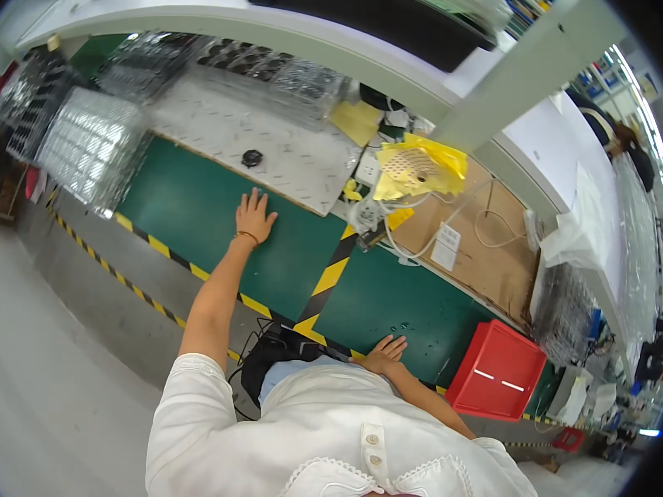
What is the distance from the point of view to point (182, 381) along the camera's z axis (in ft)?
0.645

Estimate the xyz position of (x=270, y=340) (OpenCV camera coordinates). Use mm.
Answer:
(-147, 227, 586)

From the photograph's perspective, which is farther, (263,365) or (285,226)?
(285,226)

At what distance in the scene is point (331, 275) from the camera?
620 millimetres

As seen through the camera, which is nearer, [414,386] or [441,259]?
[414,386]

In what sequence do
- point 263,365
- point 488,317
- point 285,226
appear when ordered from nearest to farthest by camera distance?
1. point 263,365
2. point 285,226
3. point 488,317

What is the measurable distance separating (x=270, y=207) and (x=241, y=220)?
0.101m

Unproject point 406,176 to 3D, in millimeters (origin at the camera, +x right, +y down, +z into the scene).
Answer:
(103, -98, 328)

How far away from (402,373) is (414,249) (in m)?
0.323

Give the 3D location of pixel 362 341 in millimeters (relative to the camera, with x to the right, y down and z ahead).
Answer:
(85, 241, 628)

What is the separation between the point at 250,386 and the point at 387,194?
20.43 inches

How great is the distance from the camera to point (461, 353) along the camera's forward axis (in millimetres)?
666

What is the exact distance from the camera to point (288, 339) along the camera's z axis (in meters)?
0.585

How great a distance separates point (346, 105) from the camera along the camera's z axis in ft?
2.233

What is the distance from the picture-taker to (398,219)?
0.651 m

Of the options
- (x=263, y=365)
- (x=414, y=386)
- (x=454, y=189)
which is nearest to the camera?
(x=454, y=189)

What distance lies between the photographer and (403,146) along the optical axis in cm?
27.7

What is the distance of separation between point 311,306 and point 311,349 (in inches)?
4.25

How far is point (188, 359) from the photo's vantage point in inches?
9.21

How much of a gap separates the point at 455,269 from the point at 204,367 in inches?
26.36

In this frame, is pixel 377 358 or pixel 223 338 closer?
pixel 223 338

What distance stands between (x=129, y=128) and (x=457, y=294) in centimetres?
103.2

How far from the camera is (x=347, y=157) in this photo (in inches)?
25.79
